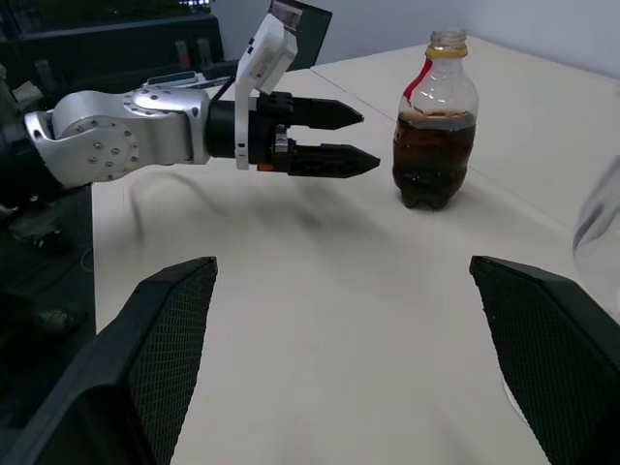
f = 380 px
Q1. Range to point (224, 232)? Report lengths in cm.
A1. around 36.1 cm

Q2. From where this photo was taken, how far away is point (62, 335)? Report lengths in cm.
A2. around 108.1 cm

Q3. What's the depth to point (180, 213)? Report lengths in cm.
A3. around 38.8 cm

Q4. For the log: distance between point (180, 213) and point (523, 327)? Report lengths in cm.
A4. around 35.6 cm

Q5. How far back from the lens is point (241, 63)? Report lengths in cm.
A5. around 27.9 cm

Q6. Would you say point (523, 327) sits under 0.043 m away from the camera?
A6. nope

